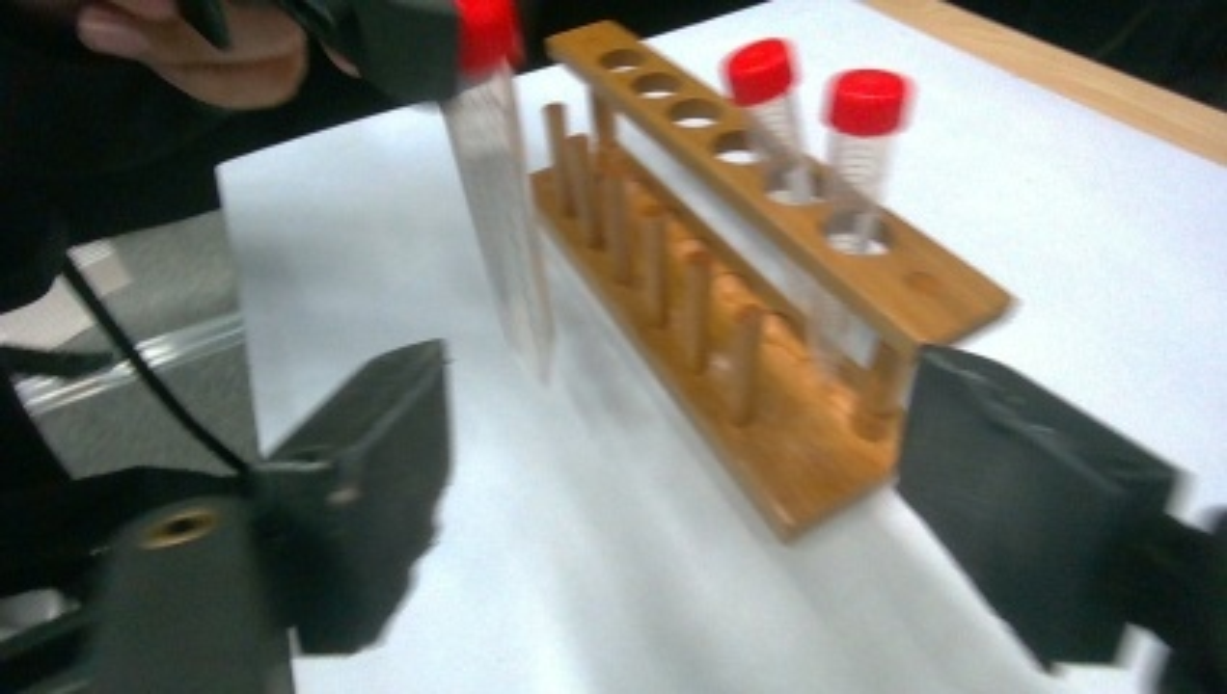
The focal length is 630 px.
distance from the wooden rack located at (x=800, y=423) to the red cap located at (x=866, y=96) is roughly 4.6 in
The red cap located at (x=866, y=96) has a depth from the camera of 6.4 in.
From the image, the width of the red cap located at (x=866, y=96) is estimated at 0.8 in.
Relative to the camera, the wooden rack sits at a depth of 9.2 in.
